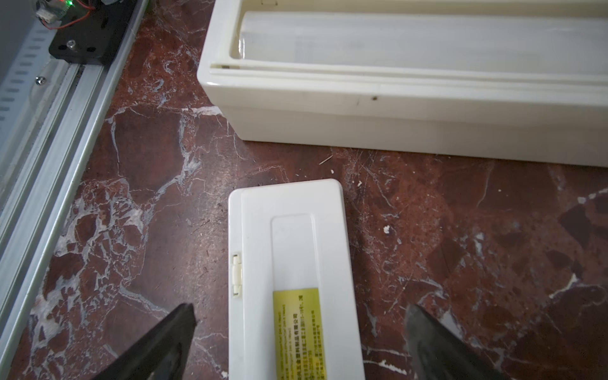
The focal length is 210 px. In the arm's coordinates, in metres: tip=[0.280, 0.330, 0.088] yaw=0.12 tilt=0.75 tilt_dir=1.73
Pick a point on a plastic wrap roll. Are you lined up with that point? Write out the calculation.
Plastic wrap roll: pixel (411, 40)
Going straight down, the gripper lands at: (300, 296)
Offset right in the image ~ 0.071 m
Offset up in the image ~ 0.146 m
Image right, in the arm's axes = (cos(yaw), sin(yaw)) = (cos(0.12), sin(0.12)) = (0.993, 0.120)
Image up, in the arm's axes = (-sin(yaw), cos(yaw)) = (-0.120, 0.993)
Move = offset right * image right + offset up * image up = 0.071 * (0.993, 0.120) + 0.146 * (-0.120, 0.993) = (0.053, 0.153) m
Target = tip + move = (0.280, 0.330) + (0.053, 0.153) = (0.333, 0.483) m
Distance to move = sqrt(0.053**2 + 0.153**2) = 0.162 m
Lined up (within 0.02 m)? 0.162 >= 0.02, so no
